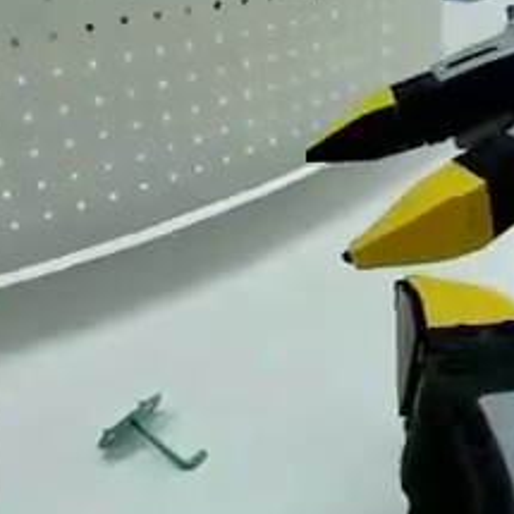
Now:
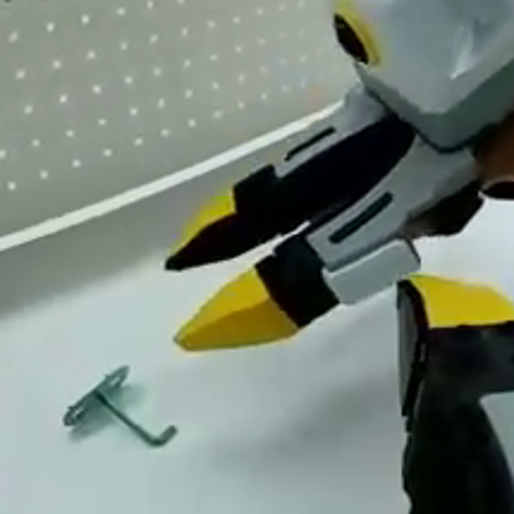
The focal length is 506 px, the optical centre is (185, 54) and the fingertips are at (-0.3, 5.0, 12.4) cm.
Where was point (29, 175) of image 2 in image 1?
[67, 206]
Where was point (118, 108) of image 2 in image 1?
[156, 144]
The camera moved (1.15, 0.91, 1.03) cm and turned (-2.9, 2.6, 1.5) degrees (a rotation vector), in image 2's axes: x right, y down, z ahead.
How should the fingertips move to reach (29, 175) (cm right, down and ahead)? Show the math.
In image 1: (67, 206)
Lens distortion: too large to triangulate
Estimated depth: about 34.1 cm
Right of the camera: about -11.0 cm
Down from the camera: about 8.6 cm
Offset = (right, down, depth) - fingertips = (-11.0, 8.6, 34.1) - (-0.3, 5.0, 12.4) = (-10.7, 3.6, 21.7) cm
If I closed now, would that point be between the fingertips? no
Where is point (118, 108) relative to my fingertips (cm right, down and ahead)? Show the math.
In image 1: (156, 144)
Lens distortion: small
With the camera's turn undone = (156, 144) rotated by (2.9, -2.6, -1.5) degrees = (135, 119)
Parallax in x = 135 - 118 = 17 px
Pixels from centre = 135 - 185 = -50 px
Depth = (focal length * move right - pixels from centre * move ahead) / parallax = (506 * 1.15 - (-50) * 1.03) / 17 = (581.9 - (-51.5)) / 17 = 633.4 / 17 = 37.3 cm
Right of the camera = (x - centre x) * depth / focal length = (118 - 185) * 37.3 / 506 = -4.9 cm
Down from the camera = (y - centre y) * depth / focal length = (108 - 54) * 37.3 / 506 = 4.0 cm
Offset = (right, down, depth) - fingertips = (-4.9, 4.0, 37.3) - (-0.3, 5.0, 12.4) = (-4.6, -1.0, 24.9) cm
If I closed now, would that point be between the fingertips? no
